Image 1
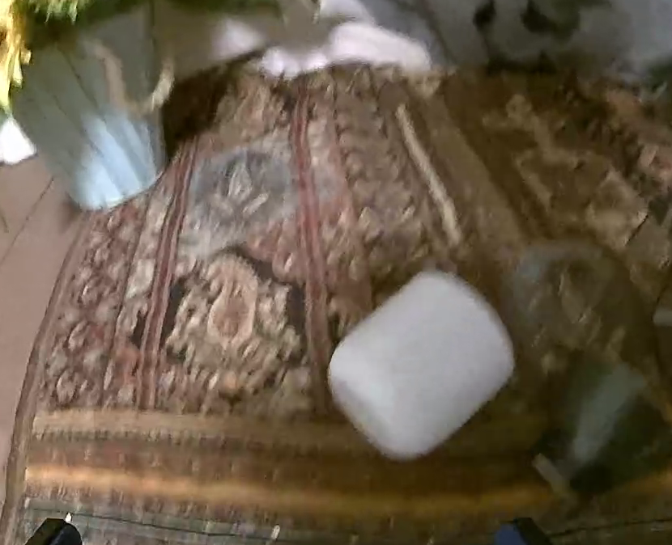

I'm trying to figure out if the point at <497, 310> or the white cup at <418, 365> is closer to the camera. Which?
the white cup at <418, 365>
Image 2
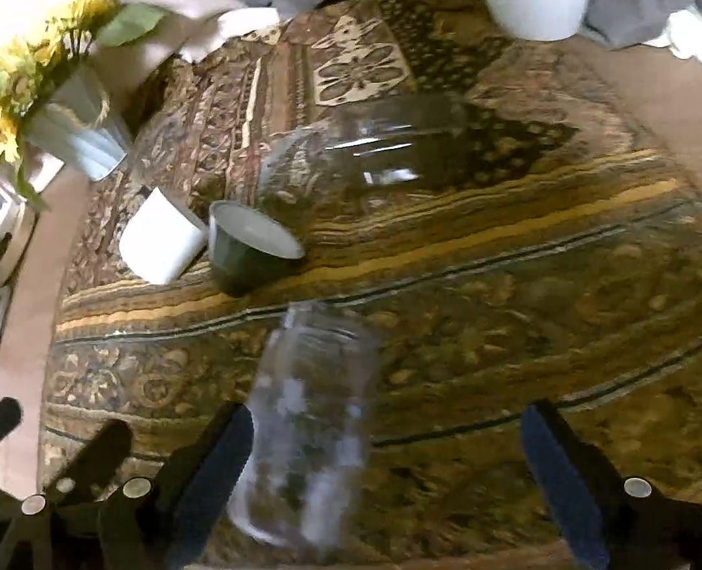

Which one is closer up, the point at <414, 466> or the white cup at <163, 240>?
the point at <414, 466>
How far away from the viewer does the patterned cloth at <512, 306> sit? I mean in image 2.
0.230 m
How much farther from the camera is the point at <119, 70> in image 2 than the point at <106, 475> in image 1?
0.255 m
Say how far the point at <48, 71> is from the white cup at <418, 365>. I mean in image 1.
0.302 m
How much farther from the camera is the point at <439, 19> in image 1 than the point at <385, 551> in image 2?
0.248 m
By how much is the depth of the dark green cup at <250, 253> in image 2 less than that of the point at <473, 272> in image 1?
0.056 m
